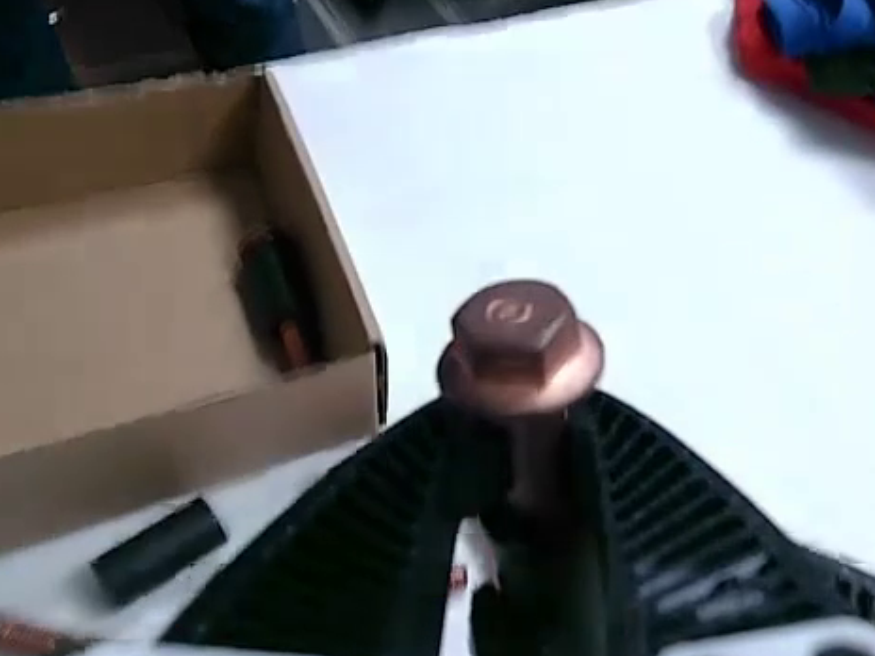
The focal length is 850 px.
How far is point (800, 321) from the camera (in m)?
0.360
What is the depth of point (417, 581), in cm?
9.1
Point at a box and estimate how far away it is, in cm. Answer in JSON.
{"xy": [121, 385], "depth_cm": 30.8}
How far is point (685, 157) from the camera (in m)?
0.426
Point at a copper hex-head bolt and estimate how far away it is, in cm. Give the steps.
Pixel: (519, 360)
Opposite edges: (439, 365), (566, 407)
Size in the image = √((566 - 439)² + (407 - 365)²) = 134 px
True size ≈ 2.0 cm
Depth = focal length × true size / size in the image = 850 × 2.0 / 134 = 12.7 cm
